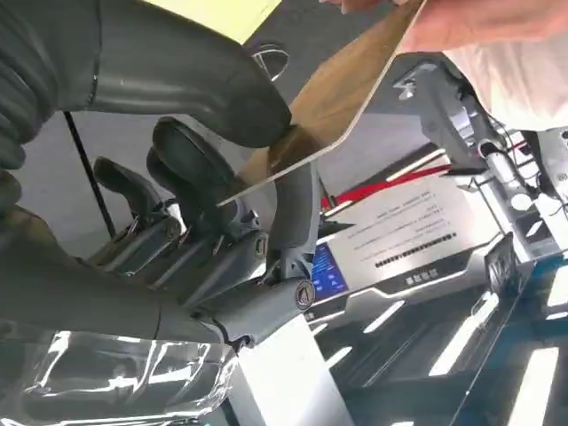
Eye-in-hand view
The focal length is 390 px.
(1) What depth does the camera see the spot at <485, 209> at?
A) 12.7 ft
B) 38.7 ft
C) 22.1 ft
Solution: C
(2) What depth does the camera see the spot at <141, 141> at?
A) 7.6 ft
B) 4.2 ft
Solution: A
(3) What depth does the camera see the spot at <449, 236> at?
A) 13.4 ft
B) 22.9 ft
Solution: B
